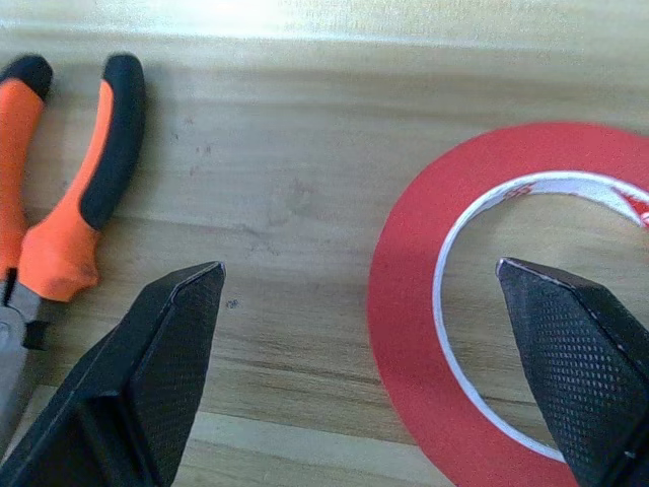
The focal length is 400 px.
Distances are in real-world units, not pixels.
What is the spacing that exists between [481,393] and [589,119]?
0.105m

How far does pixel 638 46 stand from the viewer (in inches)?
5.81

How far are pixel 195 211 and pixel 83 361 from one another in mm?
85

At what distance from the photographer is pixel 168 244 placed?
137mm

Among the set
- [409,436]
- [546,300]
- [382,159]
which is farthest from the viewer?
[382,159]

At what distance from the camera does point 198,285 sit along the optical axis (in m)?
0.083

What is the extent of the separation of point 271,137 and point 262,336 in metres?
0.072

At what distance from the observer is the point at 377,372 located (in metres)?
0.123

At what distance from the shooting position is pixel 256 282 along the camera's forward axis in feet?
0.434

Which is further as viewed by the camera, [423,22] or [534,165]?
[423,22]

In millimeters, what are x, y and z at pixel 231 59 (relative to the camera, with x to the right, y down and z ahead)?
(-35, -75, 161)

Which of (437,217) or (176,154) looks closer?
(437,217)

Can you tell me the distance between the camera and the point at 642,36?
148mm

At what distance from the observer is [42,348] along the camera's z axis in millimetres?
120

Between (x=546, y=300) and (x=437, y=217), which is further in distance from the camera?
(x=437, y=217)

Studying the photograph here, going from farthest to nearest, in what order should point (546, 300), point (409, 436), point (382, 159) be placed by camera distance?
point (382, 159) > point (409, 436) > point (546, 300)

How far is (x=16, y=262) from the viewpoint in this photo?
12.3 cm

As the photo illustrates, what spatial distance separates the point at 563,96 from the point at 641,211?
0.050 m

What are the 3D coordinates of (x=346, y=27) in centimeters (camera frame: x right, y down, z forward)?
(1.1, -8.8, 16.1)

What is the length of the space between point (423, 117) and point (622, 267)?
0.083 meters

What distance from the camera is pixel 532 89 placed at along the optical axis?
0.481ft

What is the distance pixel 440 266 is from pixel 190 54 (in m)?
0.130

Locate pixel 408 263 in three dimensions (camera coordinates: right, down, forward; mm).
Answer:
(27, 6, 122)
